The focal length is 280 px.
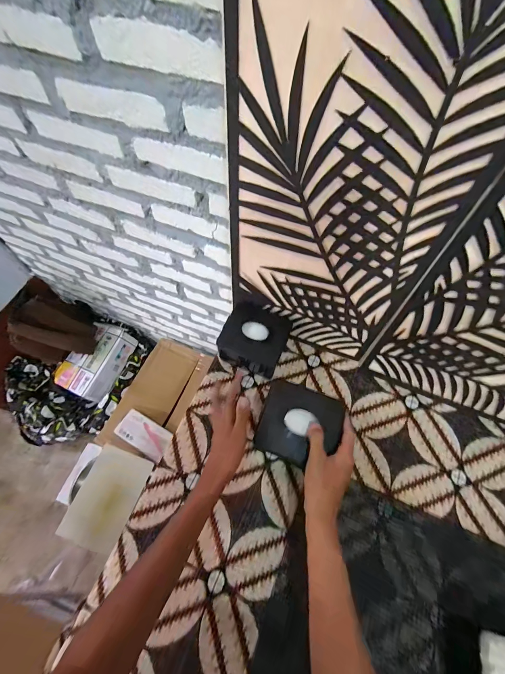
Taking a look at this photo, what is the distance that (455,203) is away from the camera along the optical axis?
0.322 meters

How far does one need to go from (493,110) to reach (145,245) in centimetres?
66.6

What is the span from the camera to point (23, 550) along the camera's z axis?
1096mm

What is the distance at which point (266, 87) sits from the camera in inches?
11.83

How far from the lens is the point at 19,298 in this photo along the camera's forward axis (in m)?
1.194

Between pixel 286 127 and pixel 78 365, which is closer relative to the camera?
pixel 286 127

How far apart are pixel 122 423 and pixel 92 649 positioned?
762 millimetres

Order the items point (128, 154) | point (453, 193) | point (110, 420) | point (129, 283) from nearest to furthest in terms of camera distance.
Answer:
point (453, 193)
point (128, 154)
point (129, 283)
point (110, 420)

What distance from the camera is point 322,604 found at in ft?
1.078

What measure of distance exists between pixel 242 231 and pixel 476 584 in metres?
0.669

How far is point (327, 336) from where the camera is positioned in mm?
594

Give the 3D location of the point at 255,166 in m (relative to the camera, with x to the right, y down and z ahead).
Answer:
(0.004, -0.228, 0.377)

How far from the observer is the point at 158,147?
1.512 ft

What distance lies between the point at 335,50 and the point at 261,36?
0.241 feet

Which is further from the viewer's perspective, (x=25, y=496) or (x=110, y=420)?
(x=25, y=496)

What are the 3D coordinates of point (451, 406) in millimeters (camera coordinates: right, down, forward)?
(406, 142, 577)

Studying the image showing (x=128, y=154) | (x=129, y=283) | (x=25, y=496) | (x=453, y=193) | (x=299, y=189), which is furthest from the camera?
(x=25, y=496)

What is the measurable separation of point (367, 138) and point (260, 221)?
0.180 metres

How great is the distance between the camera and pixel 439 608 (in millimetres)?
427

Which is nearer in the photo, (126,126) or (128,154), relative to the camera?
(126,126)

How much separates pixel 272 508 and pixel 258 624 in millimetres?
149

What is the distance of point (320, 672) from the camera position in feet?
0.986

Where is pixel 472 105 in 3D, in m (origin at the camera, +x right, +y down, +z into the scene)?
(0.201, -0.211, 0.258)
